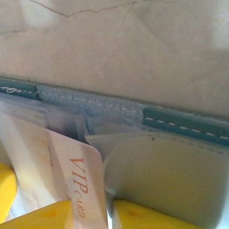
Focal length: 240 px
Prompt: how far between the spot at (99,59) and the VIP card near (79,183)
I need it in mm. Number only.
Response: 44

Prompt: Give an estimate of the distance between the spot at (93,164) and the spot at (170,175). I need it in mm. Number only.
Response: 24

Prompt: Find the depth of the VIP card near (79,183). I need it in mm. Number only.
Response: 83

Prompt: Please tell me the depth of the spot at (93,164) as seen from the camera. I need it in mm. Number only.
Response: 76

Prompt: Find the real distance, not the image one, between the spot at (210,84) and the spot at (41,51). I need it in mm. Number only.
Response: 54

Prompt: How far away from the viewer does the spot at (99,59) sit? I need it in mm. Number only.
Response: 68

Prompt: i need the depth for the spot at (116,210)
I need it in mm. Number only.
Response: 81

